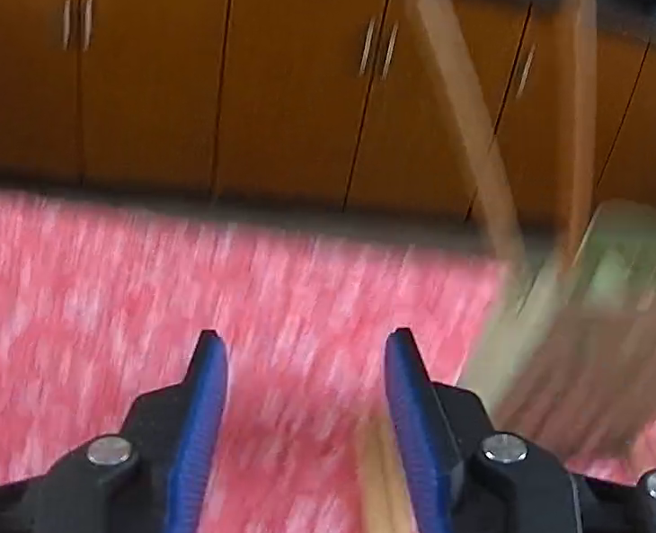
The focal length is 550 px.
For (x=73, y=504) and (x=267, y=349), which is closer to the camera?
(x=73, y=504)

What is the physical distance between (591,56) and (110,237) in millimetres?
1409

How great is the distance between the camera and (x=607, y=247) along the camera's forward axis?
27.9 cm

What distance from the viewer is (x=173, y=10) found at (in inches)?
47.44

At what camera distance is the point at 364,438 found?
31.6cm

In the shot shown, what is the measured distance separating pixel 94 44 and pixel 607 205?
162.9 centimetres

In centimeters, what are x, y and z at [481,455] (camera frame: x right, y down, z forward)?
(2.4, 3.0, 8.0)

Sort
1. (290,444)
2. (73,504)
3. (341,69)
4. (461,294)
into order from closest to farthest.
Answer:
(73,504), (290,444), (461,294), (341,69)

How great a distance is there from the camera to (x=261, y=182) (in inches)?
60.35

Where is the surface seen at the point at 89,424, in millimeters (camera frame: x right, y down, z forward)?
(-134, 93, 285)

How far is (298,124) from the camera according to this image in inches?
56.19

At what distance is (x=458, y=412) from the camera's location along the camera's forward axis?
9.3 centimetres

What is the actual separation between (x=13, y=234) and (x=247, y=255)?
192 millimetres

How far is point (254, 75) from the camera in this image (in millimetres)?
1331

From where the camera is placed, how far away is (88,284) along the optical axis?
370mm

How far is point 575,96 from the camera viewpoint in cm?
139.5

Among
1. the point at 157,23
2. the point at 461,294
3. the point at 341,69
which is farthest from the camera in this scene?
the point at 341,69

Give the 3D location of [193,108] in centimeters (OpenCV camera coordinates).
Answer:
(-35.1, -41.0, 137.3)

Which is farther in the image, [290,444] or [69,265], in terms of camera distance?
[69,265]

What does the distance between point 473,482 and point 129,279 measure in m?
0.348

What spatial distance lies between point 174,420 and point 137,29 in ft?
4.474

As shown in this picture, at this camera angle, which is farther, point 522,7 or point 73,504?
point 522,7

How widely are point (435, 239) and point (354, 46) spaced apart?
0.638 m
